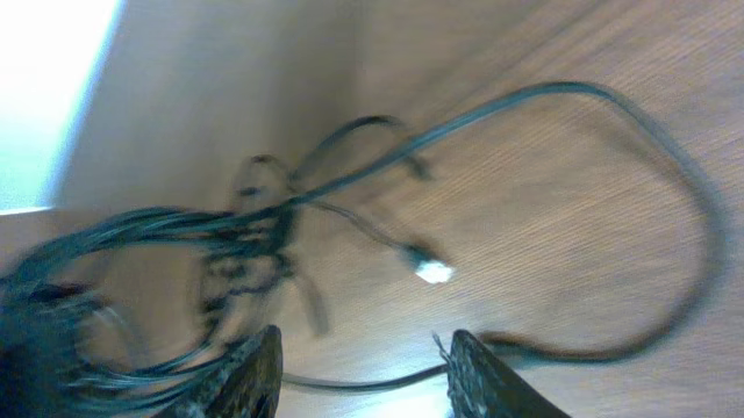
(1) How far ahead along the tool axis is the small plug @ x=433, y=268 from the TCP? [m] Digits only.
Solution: 0.147
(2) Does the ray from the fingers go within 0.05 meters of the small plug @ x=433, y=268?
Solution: no
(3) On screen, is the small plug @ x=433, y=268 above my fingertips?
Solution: yes
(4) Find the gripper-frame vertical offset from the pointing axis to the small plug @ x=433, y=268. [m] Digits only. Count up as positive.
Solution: -0.075
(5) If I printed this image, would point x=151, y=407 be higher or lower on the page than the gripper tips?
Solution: lower
